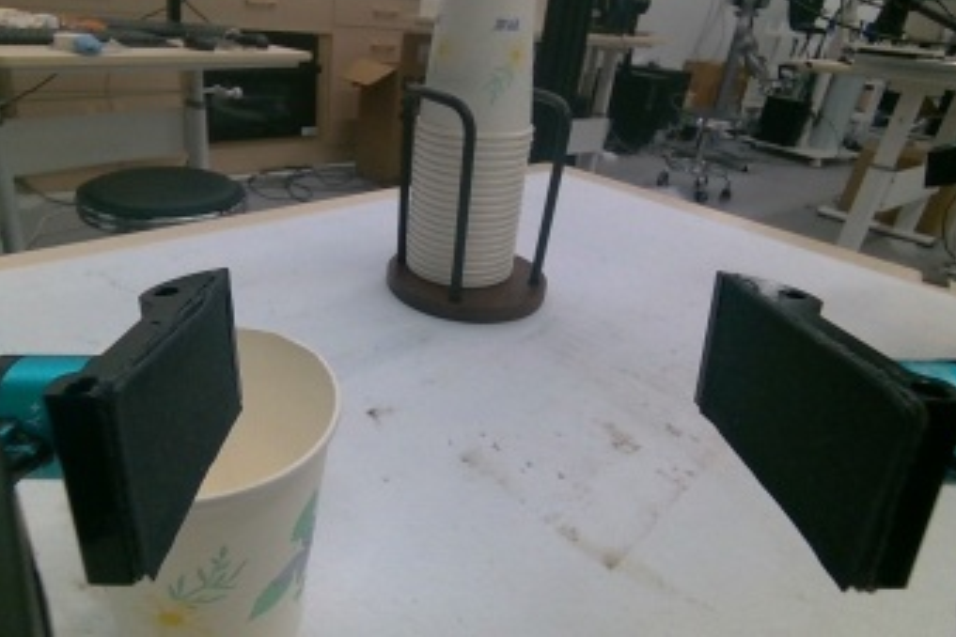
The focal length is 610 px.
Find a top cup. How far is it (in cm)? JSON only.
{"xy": [483, 38], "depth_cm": 33.1}
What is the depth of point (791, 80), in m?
4.384
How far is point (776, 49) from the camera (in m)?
4.310
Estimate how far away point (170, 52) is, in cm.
140.6
